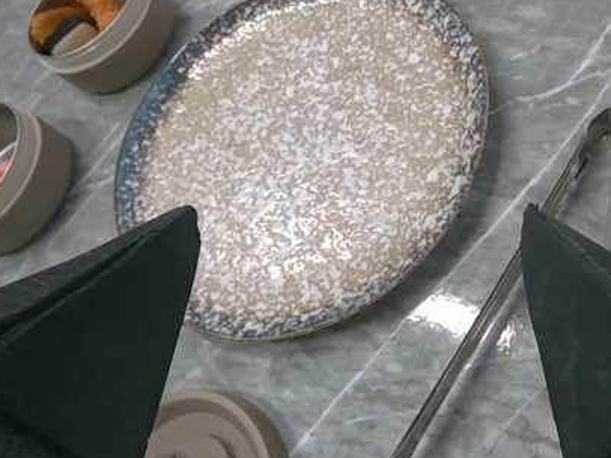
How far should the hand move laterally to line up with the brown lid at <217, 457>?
left 8.0 centimetres
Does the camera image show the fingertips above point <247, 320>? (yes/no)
yes
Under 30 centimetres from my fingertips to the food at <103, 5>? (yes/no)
no
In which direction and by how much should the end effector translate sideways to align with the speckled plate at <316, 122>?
left 3.7 centimetres
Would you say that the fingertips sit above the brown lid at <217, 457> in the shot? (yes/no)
yes
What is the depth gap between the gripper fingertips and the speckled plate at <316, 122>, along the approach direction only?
~19.1 centimetres
